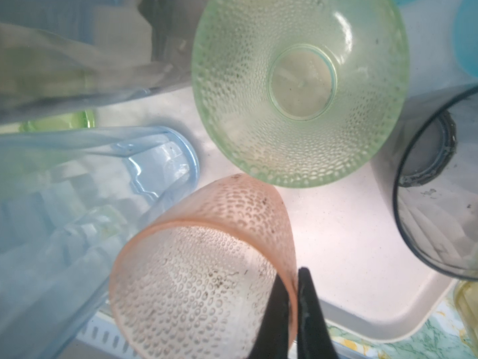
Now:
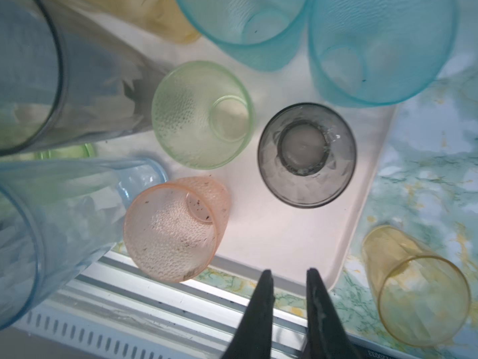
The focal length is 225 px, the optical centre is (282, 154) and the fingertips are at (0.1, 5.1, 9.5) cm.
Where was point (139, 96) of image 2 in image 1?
[167, 18]
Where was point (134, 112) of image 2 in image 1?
[153, 53]
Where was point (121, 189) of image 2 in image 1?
[136, 188]
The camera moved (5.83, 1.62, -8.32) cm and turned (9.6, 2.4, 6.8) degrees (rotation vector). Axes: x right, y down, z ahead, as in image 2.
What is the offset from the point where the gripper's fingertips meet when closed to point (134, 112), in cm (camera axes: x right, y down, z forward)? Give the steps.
Same point in image 1: (153, 53)
Lens distortion: small
With the camera's turn undone = (153, 53) rotated by (-9.6, -2.4, -6.8) degrees = (139, 109)
Parallax in x = 139 - 134 = 5 px, too small to triangulate
Depth ≈ 16.0 cm
Right of the camera ≈ -10.6 cm
Down from the camera ≈ -2.8 cm
From the fingertips = (right, down, depth) - fingertips = (-10.6, -2.8, 16.0) - (0.1, 5.1, 9.5) = (-10.7, -7.9, 6.5) cm
Between the fingers? no
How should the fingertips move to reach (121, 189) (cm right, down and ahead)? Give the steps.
Same point in image 1: (136, 188)
Lens distortion: small
With the camera's turn undone = (136, 188) rotated by (-9.6, -2.4, -6.8) degrees = (123, 249)
Parallax in y = 249 - 189 = 60 px
Pixels from centre = 249 - 154 = 95 px
Depth = (focal length · move down - pixels from centre · move ahead) / parallax = (225 · 1.62 - 95 · (-8.32)) / 60 = (364.5 - (-790.4)) / 60 = 1154.9 / 60 = 19.2 cm
Right of the camera ≈ -13.9 cm
Down from the camera ≈ 2.8 cm
From the fingertips = (right, down, depth) - fingertips = (-13.9, 2.8, 19.2) - (0.1, 5.1, 9.5) = (-14.0, -2.3, 9.7) cm
Between the fingers? no
